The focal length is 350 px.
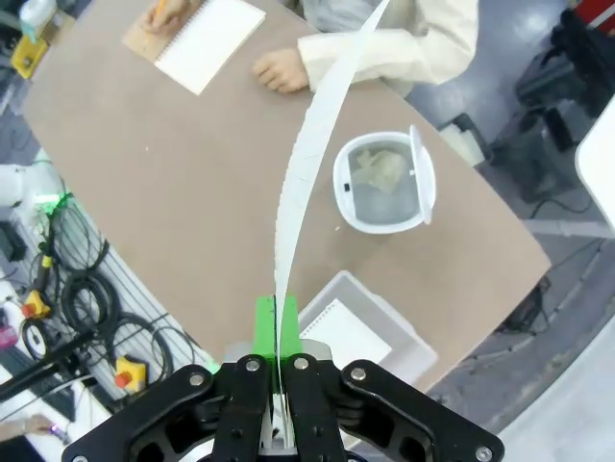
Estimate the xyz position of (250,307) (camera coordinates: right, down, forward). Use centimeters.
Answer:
(-10.7, 12.5, 63.1)

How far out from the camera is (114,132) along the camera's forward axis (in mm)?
640

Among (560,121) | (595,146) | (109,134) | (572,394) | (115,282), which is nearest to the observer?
(595,146)

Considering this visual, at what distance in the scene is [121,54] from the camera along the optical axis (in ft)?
2.050

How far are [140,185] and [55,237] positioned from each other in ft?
1.505

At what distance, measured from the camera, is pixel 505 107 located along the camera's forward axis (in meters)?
1.334

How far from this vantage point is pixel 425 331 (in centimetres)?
58.9

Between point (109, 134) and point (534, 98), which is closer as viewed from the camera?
point (109, 134)

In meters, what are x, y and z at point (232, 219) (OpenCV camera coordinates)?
(-0.137, -0.035, 0.619)

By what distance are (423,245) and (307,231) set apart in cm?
20.2

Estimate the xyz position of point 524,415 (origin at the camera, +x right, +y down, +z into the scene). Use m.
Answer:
(1.080, 0.879, 1.355)

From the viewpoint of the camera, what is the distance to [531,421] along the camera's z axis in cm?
127.9

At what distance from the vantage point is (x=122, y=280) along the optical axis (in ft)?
2.704

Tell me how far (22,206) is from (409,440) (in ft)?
3.409

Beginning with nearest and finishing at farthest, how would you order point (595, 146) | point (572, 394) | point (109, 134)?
1. point (595, 146)
2. point (109, 134)
3. point (572, 394)

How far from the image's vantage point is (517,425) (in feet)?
4.372

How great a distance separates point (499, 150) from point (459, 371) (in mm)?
1001

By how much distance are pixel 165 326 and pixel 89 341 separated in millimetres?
219

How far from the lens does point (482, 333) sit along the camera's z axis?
0.575 m

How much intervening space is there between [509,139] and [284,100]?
3.365 ft

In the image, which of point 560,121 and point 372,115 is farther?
point 560,121

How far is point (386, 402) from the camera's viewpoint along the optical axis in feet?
0.288

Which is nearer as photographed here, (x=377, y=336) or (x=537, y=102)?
(x=377, y=336)
